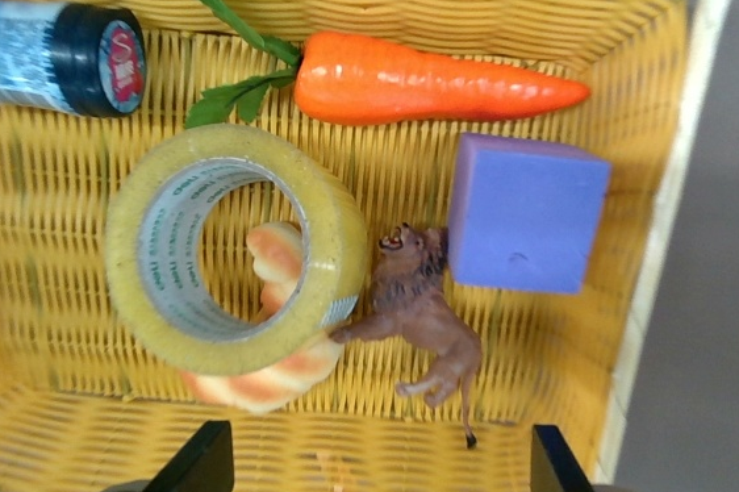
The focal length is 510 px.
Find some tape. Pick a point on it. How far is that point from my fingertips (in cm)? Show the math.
Where the fingertips would meet: at (386, 436), depth ≈ 16.4 cm
Tape: at (161, 208), depth ≈ 23.5 cm
Forward = object depth − fingertip depth = 23.5 − 16.4 = 7.1 cm
Right of the fingertips ≈ -10.9 cm
Down from the fingertips ≈ -7.9 cm
Distance = √(forward² + right² + down²) = √(7.1² + (-10.9)² + (-7.9)²) = 15.2 cm
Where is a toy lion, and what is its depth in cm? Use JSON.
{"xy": [412, 308], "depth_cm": 27.0}
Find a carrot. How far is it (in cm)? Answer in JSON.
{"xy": [357, 80], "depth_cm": 23.0}
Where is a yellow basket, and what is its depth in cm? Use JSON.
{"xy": [354, 462], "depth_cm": 30.3}
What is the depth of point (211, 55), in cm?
25.8
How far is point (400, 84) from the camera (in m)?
0.23
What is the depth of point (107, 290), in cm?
30.0
